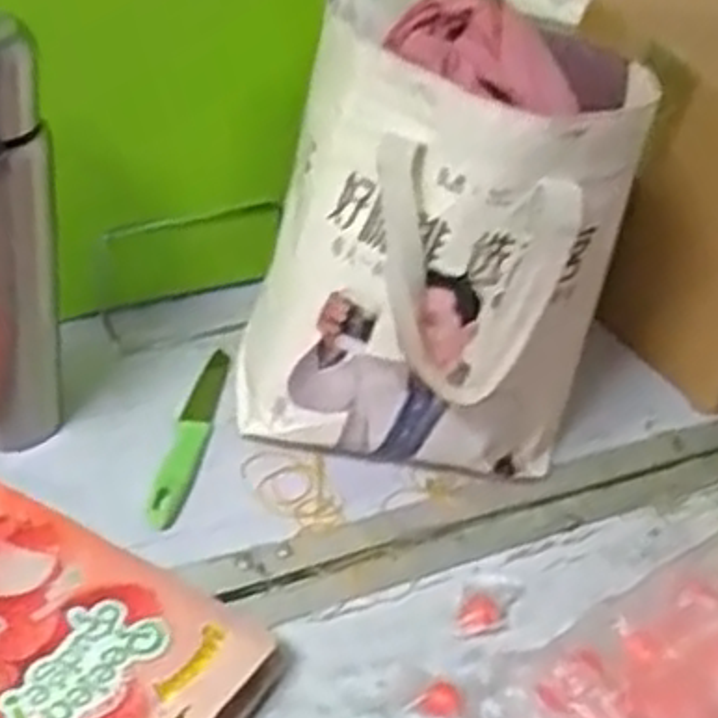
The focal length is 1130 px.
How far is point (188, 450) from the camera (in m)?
0.792
